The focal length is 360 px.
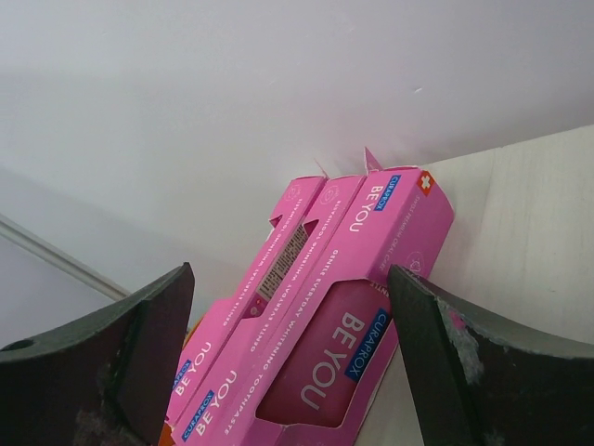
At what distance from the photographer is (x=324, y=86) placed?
8.59 inches

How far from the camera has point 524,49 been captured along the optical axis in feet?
0.53

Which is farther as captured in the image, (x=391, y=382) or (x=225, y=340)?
(x=225, y=340)

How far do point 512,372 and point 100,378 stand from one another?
8.3 centimetres

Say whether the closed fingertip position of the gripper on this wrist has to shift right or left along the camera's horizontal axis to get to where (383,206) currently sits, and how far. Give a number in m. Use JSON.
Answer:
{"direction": "right", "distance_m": 0.043}

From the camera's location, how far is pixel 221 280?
22.66 inches

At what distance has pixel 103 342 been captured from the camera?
0.08 m

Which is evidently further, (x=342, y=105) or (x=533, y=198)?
(x=342, y=105)

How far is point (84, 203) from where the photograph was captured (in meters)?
0.52

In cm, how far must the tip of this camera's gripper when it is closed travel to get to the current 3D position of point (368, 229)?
4.2

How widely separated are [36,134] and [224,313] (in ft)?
1.18

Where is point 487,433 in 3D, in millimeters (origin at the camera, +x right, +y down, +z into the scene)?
(40, 44, 75)

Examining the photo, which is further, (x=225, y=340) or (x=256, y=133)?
(x=256, y=133)

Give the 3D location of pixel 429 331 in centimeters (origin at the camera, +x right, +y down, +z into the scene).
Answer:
(3.9, 3.2, 10.6)

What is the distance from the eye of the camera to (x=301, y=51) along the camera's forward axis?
205mm

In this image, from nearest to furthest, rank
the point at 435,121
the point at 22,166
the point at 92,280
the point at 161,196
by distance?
the point at 435,121, the point at 161,196, the point at 22,166, the point at 92,280

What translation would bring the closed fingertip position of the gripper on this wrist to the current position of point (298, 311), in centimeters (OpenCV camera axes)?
(0.3, 1.8, 1.0)

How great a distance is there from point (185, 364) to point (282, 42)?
0.18m

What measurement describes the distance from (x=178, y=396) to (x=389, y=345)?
0.11 meters

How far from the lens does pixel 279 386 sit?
143 mm

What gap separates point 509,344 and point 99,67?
1.056 feet

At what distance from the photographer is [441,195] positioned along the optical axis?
17.4cm

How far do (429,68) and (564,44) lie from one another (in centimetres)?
5.6

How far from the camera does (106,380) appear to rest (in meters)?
0.08

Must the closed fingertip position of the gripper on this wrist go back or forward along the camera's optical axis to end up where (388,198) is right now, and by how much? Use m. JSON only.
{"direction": "forward", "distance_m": 0.020}

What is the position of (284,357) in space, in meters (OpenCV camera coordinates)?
(-0.004, 0.054, 0.148)

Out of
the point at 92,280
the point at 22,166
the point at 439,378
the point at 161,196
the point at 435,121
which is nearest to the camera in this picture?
the point at 439,378
